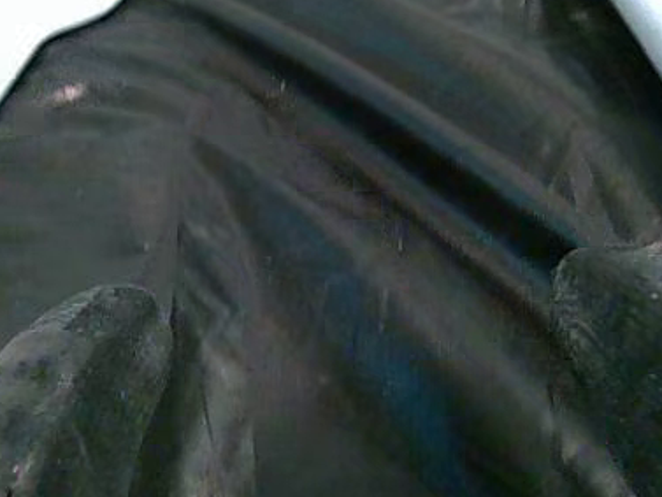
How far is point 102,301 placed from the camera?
89 millimetres

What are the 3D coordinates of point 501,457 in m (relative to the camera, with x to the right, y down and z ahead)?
(0.027, 0.033, 0.116)

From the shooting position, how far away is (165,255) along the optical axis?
0.481 feet

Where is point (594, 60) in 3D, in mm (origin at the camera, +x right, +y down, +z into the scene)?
(78, -56, 211)

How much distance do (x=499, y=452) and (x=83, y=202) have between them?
0.331 feet

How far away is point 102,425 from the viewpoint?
0.243 ft

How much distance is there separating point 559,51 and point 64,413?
0.191m

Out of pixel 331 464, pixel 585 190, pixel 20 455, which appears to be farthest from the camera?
pixel 585 190

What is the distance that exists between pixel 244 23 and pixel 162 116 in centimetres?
4.5

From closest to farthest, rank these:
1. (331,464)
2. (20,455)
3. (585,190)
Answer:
(20,455), (331,464), (585,190)

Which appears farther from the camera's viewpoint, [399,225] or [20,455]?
[399,225]

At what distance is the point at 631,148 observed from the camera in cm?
17.6

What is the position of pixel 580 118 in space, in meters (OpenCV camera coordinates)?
(0.064, -0.034, 0.183)

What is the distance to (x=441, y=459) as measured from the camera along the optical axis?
11.7 centimetres

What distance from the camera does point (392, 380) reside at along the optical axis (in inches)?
4.98

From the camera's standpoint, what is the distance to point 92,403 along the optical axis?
7.2 centimetres

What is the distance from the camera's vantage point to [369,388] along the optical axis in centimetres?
12.6

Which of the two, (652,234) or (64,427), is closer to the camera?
(64,427)

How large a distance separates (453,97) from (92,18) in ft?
0.364

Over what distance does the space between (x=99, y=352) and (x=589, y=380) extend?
0.198ft

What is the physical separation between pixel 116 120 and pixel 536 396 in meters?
0.119

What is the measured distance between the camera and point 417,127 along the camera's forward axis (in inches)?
6.77
